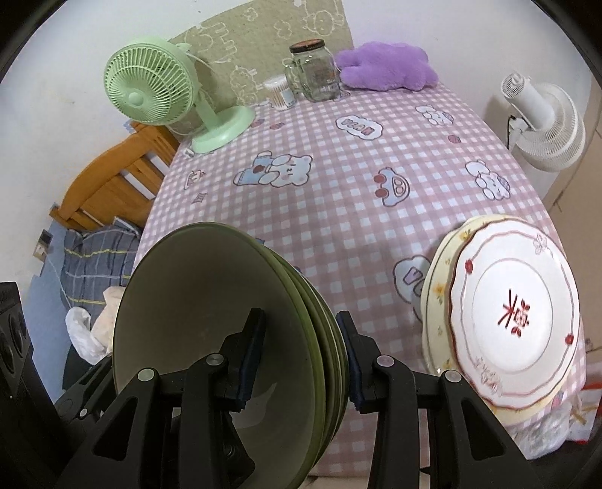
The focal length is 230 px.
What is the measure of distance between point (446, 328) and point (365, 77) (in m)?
0.487

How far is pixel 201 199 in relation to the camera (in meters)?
0.373

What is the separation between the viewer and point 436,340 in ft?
0.500

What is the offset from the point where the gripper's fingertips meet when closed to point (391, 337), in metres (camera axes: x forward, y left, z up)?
(0.072, -0.087, -0.040)

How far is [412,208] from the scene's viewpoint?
0.828 ft

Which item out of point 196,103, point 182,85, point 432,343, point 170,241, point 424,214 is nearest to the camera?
point 170,241

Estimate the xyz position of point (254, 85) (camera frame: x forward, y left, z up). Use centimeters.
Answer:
(46.0, 11.4, 43.6)

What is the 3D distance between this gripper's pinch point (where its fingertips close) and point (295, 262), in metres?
0.141

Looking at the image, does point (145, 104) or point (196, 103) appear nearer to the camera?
point (145, 104)

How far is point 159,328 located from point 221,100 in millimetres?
604

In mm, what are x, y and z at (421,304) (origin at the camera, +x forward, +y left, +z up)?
(173, -103, -39)

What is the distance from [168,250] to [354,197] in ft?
0.771

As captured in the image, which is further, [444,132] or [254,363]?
[444,132]

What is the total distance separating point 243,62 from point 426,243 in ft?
1.821

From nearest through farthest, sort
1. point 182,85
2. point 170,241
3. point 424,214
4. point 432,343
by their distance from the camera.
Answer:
point 170,241 < point 432,343 < point 424,214 < point 182,85

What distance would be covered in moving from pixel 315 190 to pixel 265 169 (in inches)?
4.09

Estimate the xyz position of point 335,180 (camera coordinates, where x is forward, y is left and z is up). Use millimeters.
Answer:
(303, -50, 106)

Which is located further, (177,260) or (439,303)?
(439,303)

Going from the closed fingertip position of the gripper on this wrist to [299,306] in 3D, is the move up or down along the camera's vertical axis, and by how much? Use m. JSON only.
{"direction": "up", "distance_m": 0.020}

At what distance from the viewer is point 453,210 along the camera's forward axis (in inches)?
9.20

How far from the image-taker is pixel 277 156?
0.364 metres

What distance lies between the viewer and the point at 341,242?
26.1 cm

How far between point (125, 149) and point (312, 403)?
82.4 centimetres

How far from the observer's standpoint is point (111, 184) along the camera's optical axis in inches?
25.24

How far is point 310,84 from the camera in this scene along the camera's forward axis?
380 mm

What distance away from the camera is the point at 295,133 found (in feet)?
1.258

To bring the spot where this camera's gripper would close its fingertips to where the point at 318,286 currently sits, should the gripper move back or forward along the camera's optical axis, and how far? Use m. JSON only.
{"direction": "forward", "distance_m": 0.116}
